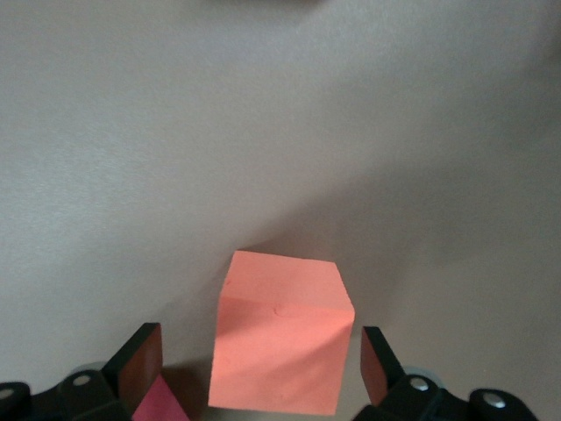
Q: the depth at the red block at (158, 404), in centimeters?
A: ~20.9 cm
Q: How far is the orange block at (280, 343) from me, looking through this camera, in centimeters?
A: ~15.1 cm
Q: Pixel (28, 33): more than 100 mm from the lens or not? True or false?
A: true
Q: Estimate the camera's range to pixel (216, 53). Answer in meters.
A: ~0.178 m
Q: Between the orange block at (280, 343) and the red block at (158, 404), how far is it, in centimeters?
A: ~11.4 cm
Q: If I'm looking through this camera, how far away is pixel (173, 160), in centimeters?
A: ~19.1 cm
